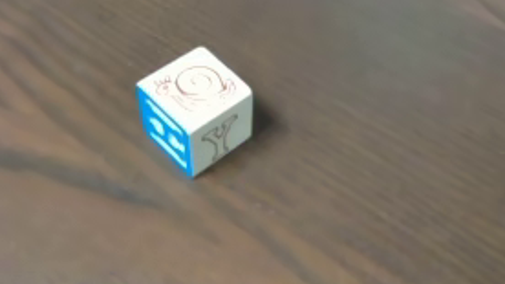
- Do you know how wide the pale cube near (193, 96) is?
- Something like 4.1 centimeters.
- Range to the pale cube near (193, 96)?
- 21.0 centimeters.
